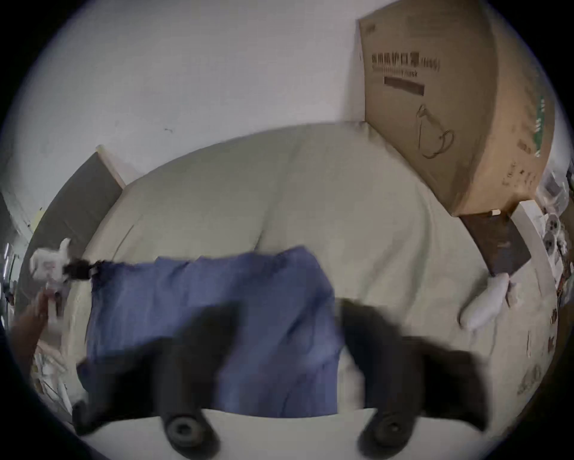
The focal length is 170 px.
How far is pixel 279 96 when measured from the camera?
551mm

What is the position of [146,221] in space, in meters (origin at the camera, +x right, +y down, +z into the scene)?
(-0.431, -0.026, 0.402)

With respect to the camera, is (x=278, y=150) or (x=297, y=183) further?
(x=278, y=150)

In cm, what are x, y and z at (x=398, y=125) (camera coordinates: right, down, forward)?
(33.2, -31.2, 36.8)

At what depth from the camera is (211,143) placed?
69.8 cm

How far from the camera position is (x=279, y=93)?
1.775 feet

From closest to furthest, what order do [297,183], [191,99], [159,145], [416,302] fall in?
[416,302]
[297,183]
[191,99]
[159,145]

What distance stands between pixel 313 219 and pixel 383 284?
0.500 ft

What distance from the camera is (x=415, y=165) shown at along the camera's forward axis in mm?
338

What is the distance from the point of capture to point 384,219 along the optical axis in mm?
257

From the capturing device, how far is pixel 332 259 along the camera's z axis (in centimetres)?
23.2

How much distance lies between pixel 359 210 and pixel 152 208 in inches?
23.30

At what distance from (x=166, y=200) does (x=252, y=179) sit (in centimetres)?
30.4

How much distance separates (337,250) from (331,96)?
0.667m

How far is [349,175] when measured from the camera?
1.145ft

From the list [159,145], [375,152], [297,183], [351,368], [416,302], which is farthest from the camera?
[159,145]

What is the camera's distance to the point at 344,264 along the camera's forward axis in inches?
8.77

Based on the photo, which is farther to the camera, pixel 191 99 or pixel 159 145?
pixel 159 145

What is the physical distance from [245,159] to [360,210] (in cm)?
37.9

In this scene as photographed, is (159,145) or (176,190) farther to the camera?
(159,145)

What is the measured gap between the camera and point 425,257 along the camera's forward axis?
0.199 metres

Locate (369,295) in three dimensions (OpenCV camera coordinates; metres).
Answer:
(0.104, 0.082, 0.190)

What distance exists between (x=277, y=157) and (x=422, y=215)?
0.391 m
